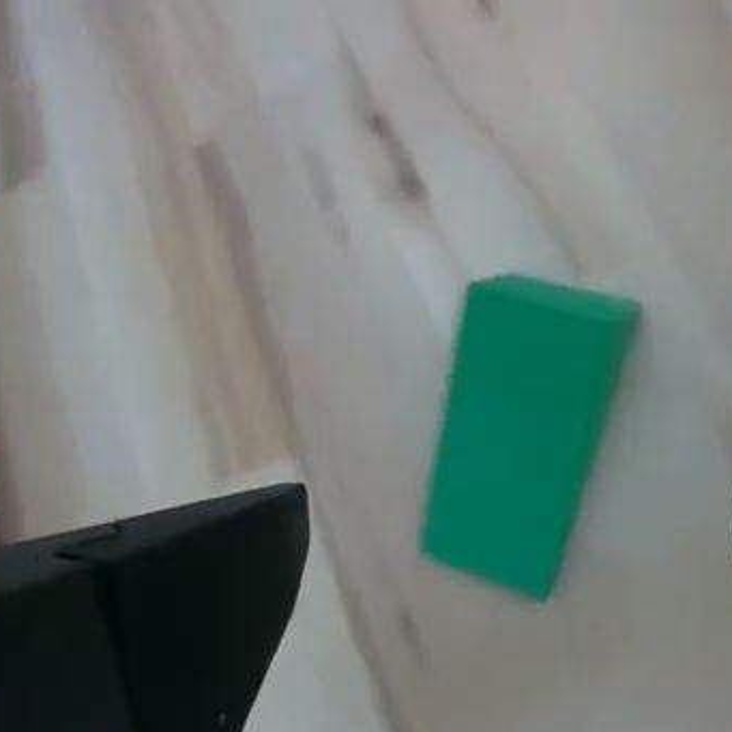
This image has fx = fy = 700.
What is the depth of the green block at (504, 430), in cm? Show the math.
True span ~ 3.1 cm
Endpoints: (444, 415), (596, 453)
Span in pixels = sqrt((596 - 444)**2 + (453 - 415)**2) = 157 px
Distance = focal length * true span / span in pixels = 700 * 3.1 / 157 = 13.8 cm
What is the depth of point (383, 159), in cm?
17.2
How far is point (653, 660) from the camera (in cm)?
13.6
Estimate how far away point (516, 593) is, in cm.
14.6
